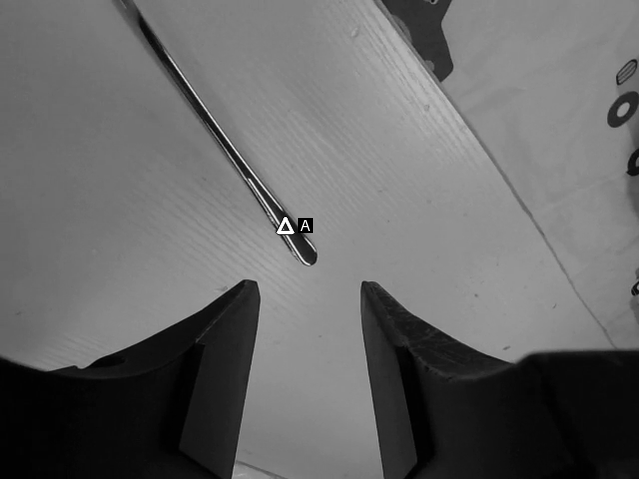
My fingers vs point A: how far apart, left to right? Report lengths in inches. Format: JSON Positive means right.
{"right_in": -0.5}

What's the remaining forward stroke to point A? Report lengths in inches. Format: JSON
{"estimate_in": 2.0}

